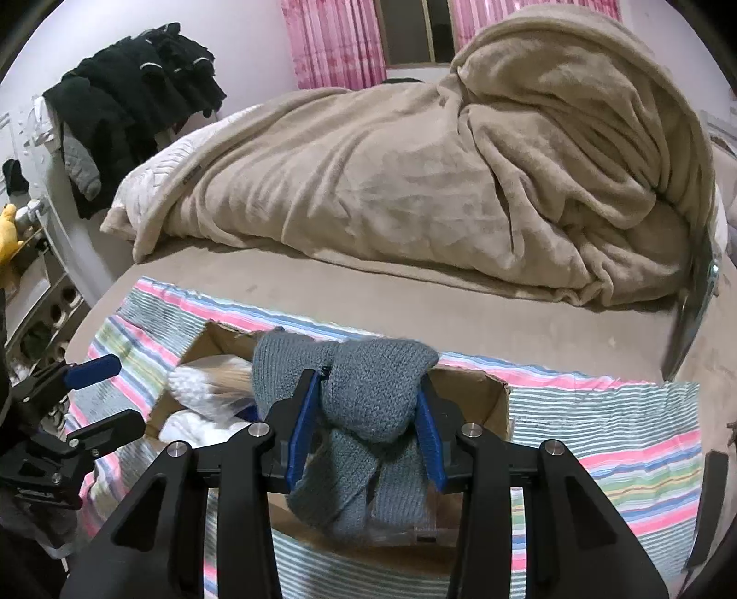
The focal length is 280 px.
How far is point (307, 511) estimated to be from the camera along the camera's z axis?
0.331 ft

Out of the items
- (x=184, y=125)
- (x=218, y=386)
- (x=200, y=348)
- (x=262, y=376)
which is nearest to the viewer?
(x=262, y=376)

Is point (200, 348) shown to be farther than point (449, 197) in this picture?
No

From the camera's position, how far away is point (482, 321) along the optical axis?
1.027 ft

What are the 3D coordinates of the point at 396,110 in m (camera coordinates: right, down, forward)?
(0.060, -0.351, 0.433)

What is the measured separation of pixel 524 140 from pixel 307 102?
482 mm

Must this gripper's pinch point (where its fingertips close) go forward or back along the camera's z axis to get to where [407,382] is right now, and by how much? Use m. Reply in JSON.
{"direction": "back", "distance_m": 0.028}

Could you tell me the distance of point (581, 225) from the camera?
26.6 centimetres

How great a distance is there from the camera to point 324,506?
101 mm

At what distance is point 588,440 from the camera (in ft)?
0.552

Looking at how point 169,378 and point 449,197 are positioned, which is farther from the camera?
point 449,197

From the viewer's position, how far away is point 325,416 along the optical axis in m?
0.112

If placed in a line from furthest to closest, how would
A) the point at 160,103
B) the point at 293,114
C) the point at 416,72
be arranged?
the point at 416,72, the point at 160,103, the point at 293,114

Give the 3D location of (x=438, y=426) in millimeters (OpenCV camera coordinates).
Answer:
(23, 39, 80)

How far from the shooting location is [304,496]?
10.3cm

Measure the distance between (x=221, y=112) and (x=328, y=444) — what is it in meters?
2.381

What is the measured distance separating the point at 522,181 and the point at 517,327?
0.564ft

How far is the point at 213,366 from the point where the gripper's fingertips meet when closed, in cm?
13.9

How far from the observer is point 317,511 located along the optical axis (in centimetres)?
10.0

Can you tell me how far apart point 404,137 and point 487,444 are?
0.381 m

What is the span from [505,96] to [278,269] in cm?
42.7

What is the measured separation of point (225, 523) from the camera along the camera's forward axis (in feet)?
0.135

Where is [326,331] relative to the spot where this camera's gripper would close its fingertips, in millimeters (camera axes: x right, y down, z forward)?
(-40, -6, 162)

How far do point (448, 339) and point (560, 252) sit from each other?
0.174 m

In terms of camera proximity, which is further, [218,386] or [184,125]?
[184,125]

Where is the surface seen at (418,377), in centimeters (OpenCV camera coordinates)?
(2.1, 2.8, 10.3)

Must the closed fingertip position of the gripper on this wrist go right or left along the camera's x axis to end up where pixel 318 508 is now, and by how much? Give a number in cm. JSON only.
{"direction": "left", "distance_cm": 2.2}
